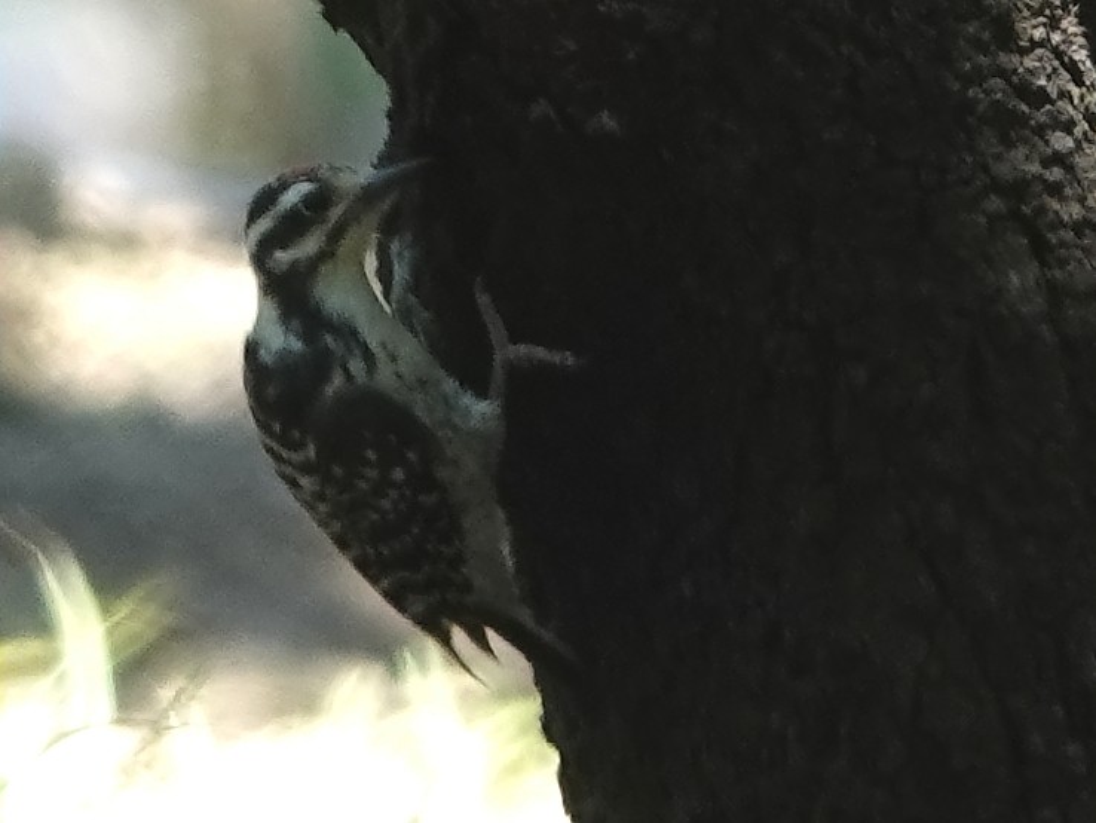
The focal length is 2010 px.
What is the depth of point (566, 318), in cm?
46.1
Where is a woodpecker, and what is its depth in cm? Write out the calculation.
Pixel: (382, 415)
Opposite edges: (275, 179), (493, 655)
Size in the image = √((493 - 275)² + (655 - 179)²) = 524 px
Actual size ≈ 14.0 cm
Distance = focal length · actual size / size in the image = 2010 · 14.0 / 524 = 53.7 cm
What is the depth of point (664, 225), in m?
0.436
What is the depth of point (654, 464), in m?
0.456
